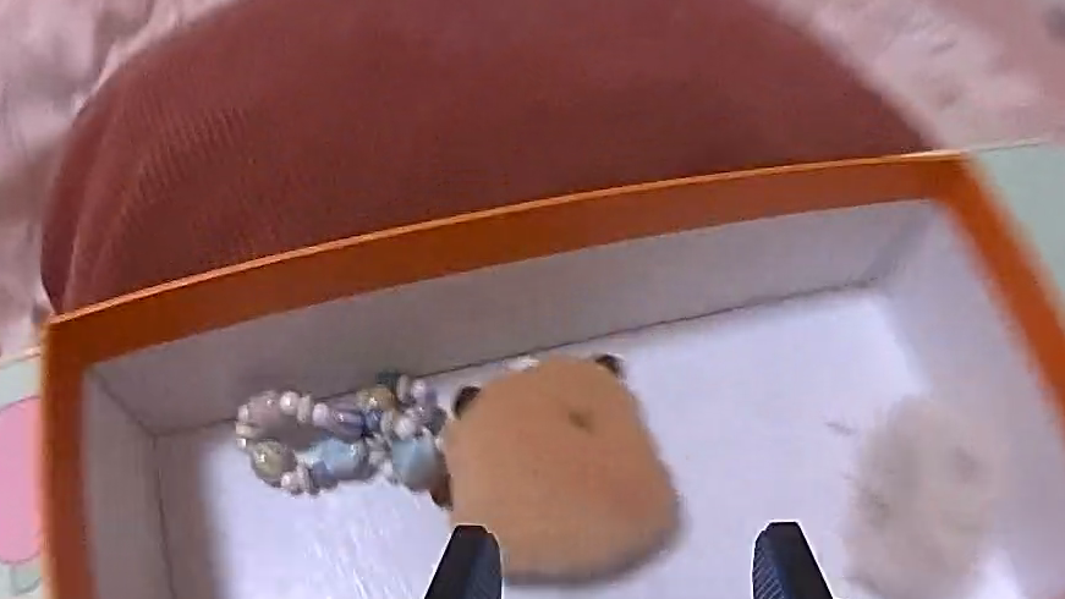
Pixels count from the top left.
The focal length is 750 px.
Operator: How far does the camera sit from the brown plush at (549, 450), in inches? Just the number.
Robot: 6.8
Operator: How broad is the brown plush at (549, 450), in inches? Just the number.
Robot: 2.0
